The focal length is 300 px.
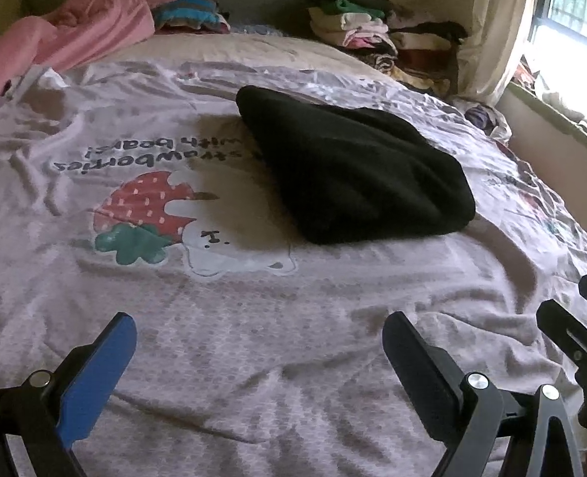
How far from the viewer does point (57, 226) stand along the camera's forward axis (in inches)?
7.34

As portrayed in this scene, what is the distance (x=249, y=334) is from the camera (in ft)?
0.53

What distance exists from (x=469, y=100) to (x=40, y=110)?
2.02 meters

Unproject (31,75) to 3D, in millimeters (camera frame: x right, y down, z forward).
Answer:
(-546, -353, 393)

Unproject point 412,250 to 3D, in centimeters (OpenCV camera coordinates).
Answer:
(10.1, 1.0, 24.4)

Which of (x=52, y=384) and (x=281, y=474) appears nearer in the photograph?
(x=52, y=384)

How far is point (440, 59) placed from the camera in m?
1.61

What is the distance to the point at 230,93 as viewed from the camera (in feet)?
1.46

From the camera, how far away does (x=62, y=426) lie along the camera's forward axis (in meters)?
0.05

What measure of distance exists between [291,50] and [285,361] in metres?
1.28

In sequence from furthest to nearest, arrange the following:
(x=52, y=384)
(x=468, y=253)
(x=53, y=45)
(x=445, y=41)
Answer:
(x=445, y=41) → (x=53, y=45) → (x=468, y=253) → (x=52, y=384)

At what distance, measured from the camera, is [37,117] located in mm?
327

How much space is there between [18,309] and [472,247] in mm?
381

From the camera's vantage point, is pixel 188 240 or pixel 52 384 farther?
pixel 188 240

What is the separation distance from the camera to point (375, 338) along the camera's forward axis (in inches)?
6.80

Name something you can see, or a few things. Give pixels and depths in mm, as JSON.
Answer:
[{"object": "strawberry-print sheet", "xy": [209, 314], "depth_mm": 164}, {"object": "folded black garment", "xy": [357, 171], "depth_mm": 216}]

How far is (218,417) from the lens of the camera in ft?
0.41

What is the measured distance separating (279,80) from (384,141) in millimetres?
417
